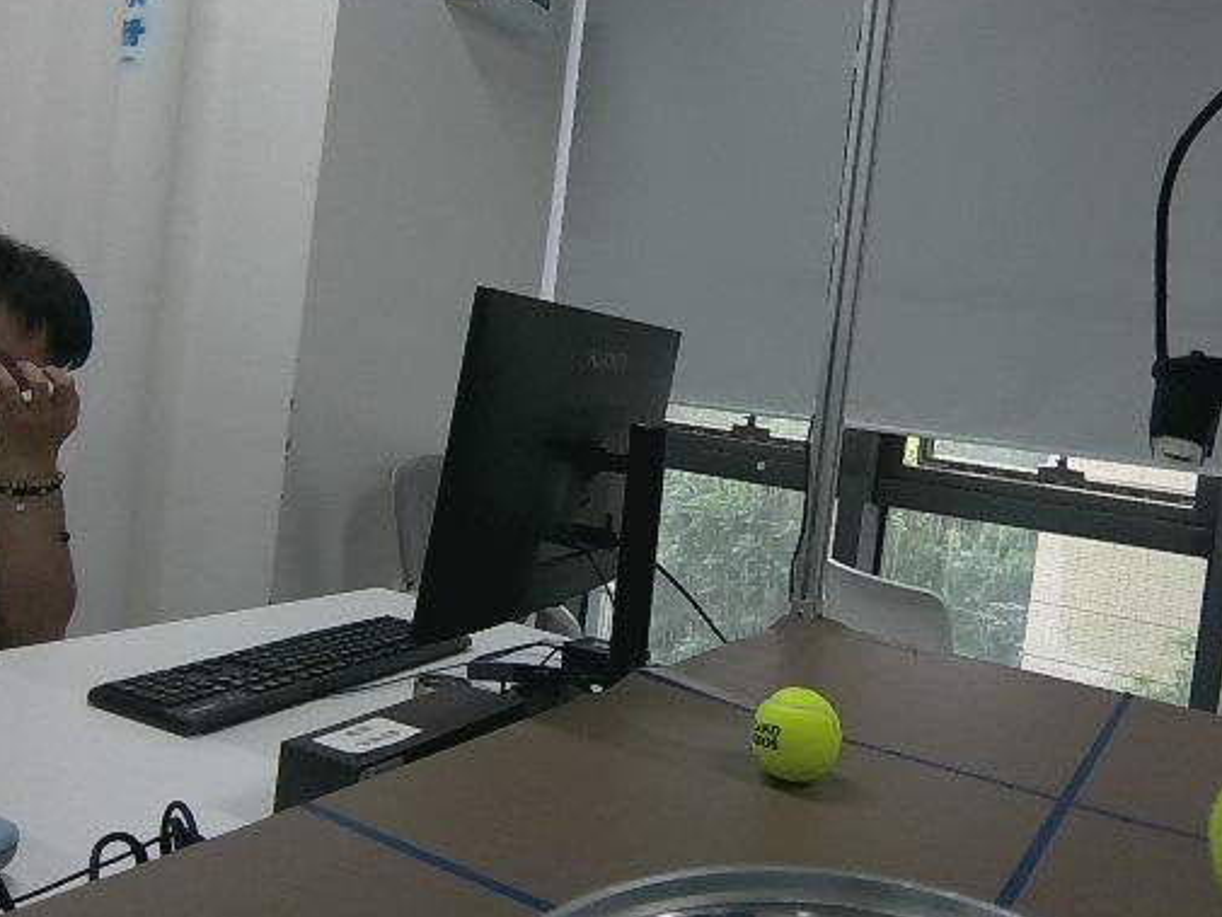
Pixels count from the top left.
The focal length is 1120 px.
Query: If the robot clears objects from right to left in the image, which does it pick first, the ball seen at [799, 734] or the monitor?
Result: The ball
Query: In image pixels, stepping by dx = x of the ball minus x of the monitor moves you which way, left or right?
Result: Right
